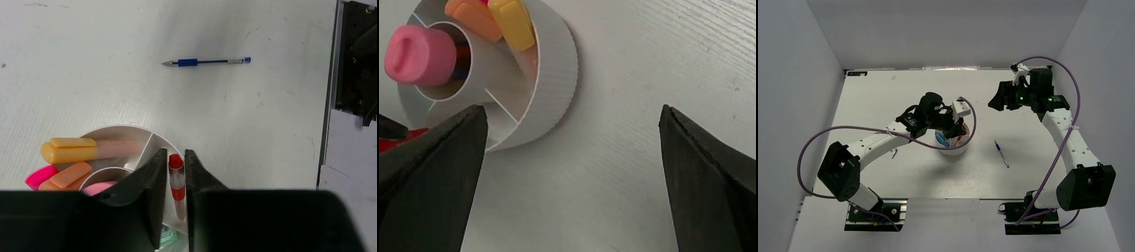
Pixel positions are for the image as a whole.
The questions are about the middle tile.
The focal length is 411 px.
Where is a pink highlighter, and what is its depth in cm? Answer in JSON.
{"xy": [418, 54], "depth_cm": 27.8}
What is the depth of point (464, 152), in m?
0.123
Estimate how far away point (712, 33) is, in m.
0.350
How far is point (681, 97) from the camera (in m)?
0.357
